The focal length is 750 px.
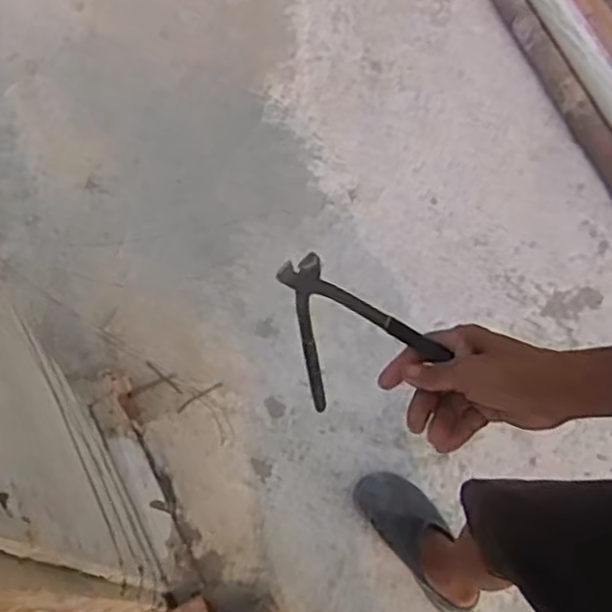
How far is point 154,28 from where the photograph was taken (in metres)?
1.704

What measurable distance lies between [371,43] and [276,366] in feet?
2.662

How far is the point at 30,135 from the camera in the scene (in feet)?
5.120

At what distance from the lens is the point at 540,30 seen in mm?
1705

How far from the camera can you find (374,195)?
158.5cm

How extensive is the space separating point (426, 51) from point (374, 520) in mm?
1061

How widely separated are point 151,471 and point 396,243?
66.1 centimetres

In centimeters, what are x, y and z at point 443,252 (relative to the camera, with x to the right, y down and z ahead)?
(28.0, -10.9, 153.7)

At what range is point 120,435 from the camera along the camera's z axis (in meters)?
1.297

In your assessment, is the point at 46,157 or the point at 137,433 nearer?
the point at 137,433

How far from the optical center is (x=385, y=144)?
1.633 metres

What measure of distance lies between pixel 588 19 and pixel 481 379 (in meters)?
1.397

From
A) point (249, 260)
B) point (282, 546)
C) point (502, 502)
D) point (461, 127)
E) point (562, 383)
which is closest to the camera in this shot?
point (562, 383)

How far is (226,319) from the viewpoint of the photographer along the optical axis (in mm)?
1457

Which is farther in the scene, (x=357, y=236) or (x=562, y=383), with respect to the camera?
(x=357, y=236)

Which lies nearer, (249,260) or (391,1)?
(249,260)

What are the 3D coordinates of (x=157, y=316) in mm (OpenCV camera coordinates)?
(-287, 20, 1449)

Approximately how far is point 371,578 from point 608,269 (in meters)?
0.782

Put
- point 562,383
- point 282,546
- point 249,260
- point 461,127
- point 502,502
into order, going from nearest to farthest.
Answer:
point 562,383
point 502,502
point 282,546
point 249,260
point 461,127

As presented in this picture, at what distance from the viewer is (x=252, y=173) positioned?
1.575 m

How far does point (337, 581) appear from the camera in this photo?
4.188 feet

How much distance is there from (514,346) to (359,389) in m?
0.842

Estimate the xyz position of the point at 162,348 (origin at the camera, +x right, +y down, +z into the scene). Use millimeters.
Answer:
(-273, 82, 1425)
